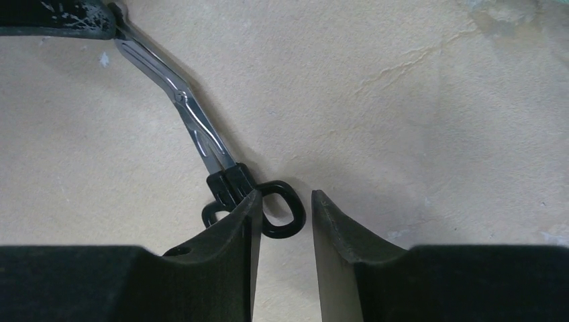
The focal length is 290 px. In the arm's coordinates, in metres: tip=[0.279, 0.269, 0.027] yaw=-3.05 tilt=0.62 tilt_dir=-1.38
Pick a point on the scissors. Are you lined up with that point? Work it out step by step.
Scissors: pixel (231, 184)
Spot straight below the gripper: (289, 185)
Offset right in the image ≈ -0.031 m
Offset up in the image ≈ 0.002 m
Image right, in the arm's axes = (cos(yaw), sin(yaw)) = (cos(-3.05), sin(-3.05)) = (-0.996, -0.091)
Image up, in the arm's axes = (-sin(yaw), cos(yaw)) = (0.091, -0.996)
Move = offset right * image right + offset up * image up = -0.031 * (-0.996, -0.091) + 0.002 * (0.091, -0.996) = (0.031, 0.001) m
New position = tip + move = (0.279, 0.269) + (0.031, 0.001) = (0.310, 0.270) m
Length of the move = sqrt(0.031^2 + 0.001^2) = 0.031 m
Lined up (within 0.02 m)? 0.031 >= 0.02, so no
